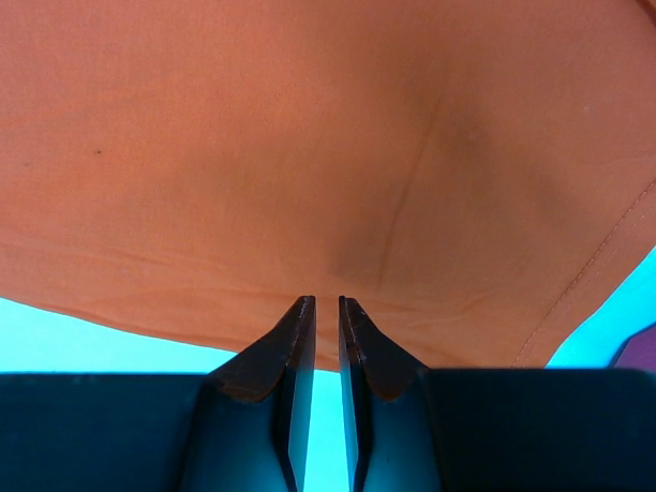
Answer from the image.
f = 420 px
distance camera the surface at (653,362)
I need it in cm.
19.2 cm
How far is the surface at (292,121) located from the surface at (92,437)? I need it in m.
0.121 m
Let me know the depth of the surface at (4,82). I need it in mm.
128 mm
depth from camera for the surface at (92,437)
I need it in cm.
3.0 cm
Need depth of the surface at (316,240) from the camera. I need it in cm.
16.5 cm
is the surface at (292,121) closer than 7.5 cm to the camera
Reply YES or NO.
NO
